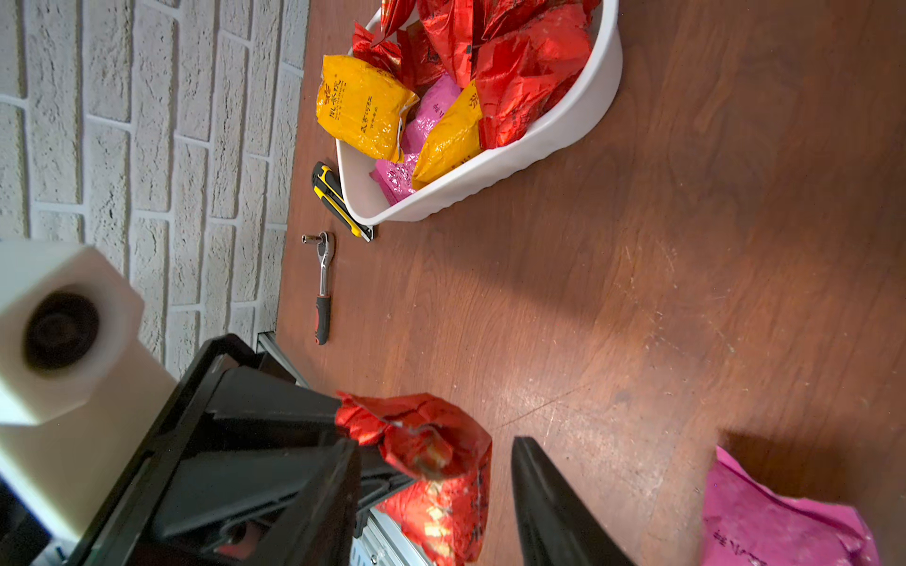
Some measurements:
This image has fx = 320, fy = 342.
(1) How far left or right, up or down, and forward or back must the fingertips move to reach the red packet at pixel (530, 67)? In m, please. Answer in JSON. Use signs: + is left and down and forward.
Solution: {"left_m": -0.044, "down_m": -0.105, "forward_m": 0.123}
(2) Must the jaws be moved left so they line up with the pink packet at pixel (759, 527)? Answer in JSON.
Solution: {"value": false}
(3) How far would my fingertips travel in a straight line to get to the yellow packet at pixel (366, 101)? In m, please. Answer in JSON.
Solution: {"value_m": 0.256}
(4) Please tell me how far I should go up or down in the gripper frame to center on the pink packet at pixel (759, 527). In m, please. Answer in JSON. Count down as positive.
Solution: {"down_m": 0.062}
